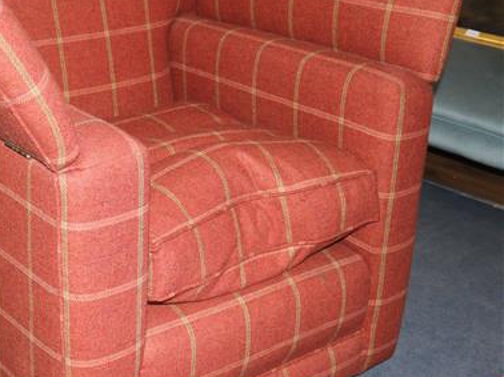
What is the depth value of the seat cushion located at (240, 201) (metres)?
2.550 m.
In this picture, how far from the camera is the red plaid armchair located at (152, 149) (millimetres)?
2765 mm.
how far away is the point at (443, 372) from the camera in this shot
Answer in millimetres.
2958 mm.
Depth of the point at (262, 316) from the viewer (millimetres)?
2579 mm.
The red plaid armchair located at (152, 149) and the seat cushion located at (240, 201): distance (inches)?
11.6 in.
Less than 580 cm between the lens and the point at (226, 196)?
Yes.
